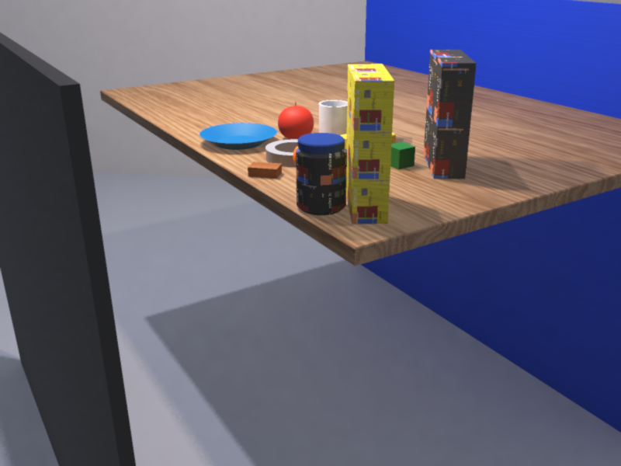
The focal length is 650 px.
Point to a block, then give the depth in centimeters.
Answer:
[265,170], 122.0 centimeters

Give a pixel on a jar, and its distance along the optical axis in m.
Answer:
(321, 173), 1.020 m

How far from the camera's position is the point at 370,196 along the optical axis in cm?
100.3

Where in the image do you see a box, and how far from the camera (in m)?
(369, 142), 0.969 m

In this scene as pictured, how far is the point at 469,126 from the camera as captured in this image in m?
1.175

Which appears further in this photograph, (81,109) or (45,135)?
(45,135)

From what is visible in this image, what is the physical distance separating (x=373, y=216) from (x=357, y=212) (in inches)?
1.04

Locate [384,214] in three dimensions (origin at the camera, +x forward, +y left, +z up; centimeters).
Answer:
(101.6, -11.6, 2.8)

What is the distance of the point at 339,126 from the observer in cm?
141.3

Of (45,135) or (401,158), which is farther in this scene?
(401,158)

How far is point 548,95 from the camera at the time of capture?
1.794 m

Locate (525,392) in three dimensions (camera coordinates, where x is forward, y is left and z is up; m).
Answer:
(1.999, -0.658, -0.489)

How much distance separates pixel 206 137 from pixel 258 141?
0.132 metres

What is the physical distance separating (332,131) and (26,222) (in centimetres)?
64.3

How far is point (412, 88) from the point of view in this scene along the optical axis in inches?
78.16

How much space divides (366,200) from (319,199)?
0.079m

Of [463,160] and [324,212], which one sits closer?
[324,212]

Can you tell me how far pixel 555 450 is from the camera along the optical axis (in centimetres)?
177.1

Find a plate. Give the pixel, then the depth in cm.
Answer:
(238, 135), 148.6 cm

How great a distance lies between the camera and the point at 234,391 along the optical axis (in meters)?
2.009

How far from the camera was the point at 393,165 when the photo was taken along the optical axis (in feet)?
4.194
